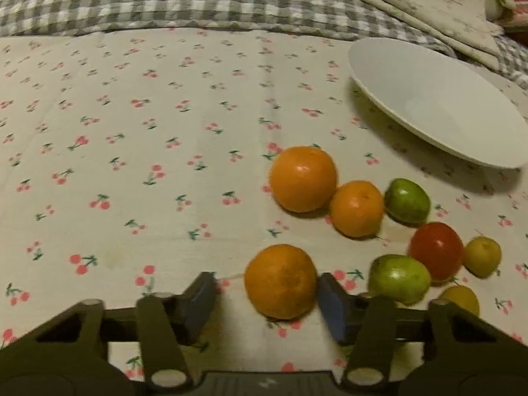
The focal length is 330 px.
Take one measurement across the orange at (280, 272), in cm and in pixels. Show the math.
Physical size ~ 3.6 cm
Edge pixels: (280, 244), (280, 319)
Size in pixels = 319 - 244 = 75 px
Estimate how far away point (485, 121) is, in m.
0.299
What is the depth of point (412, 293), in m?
0.162
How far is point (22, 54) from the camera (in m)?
0.312
